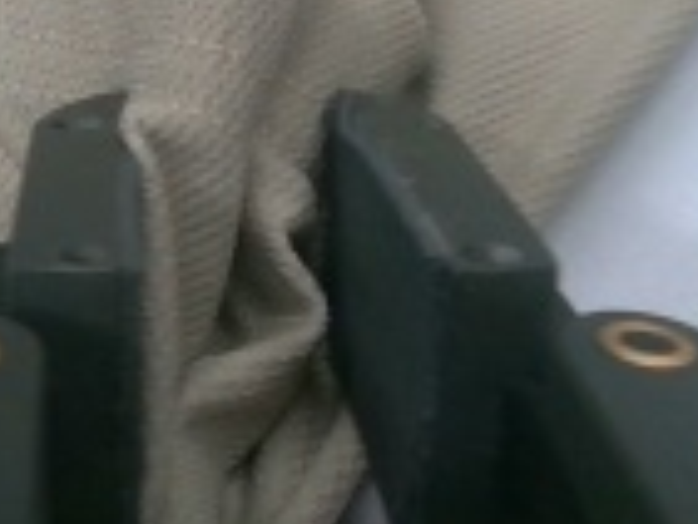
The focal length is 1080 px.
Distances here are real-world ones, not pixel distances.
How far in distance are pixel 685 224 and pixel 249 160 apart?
0.043 m

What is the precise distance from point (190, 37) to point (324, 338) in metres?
0.031

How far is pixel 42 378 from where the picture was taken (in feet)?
0.218

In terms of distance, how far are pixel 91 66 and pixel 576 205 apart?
0.050 m

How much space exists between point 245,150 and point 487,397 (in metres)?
0.035

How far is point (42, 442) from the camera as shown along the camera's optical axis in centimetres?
6.3

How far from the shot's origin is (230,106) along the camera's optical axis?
98mm

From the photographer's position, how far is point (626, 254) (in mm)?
105

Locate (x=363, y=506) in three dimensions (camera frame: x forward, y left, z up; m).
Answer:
(0.101, -0.001, -0.022)

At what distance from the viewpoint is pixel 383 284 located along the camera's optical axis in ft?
0.283

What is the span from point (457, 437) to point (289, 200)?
0.032 meters

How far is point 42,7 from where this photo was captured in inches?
4.44

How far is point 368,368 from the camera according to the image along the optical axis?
0.297ft

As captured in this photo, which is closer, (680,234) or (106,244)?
(106,244)

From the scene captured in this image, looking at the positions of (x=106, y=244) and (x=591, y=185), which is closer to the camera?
(x=106, y=244)

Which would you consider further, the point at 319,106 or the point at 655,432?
the point at 319,106

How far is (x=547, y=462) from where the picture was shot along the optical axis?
0.078 meters

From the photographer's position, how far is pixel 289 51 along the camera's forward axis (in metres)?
0.105

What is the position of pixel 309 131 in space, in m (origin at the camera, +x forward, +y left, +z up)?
(0.106, 0.004, 0.013)

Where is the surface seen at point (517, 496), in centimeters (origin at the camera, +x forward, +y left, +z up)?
(8.2, -1.2, -1.7)
